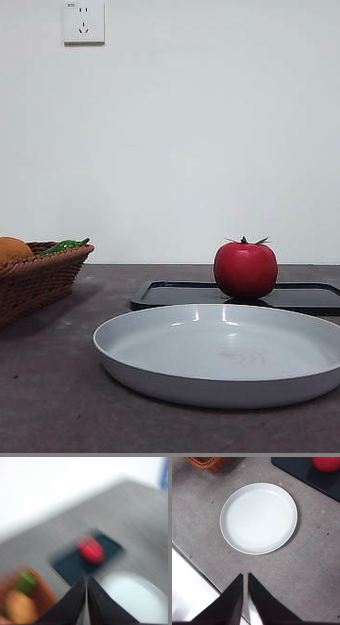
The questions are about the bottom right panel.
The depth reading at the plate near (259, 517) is thirty-nine centimetres.
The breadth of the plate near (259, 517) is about nineteen centimetres.
